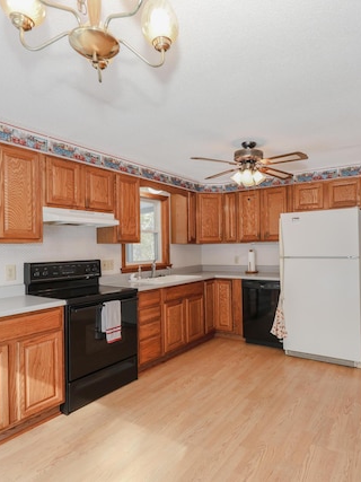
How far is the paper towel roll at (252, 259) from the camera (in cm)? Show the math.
Endpoints: (253, 248), (251, 273)
Real size: about 35.2 cm
Apparent size = sqrt((253 - 251)^2 + (273 - 248)^2) = 25 px
Focal length: about 320 px
Distance = focal length * real size / apparent size = 320 * 35.2 / 25 = 450.6 cm
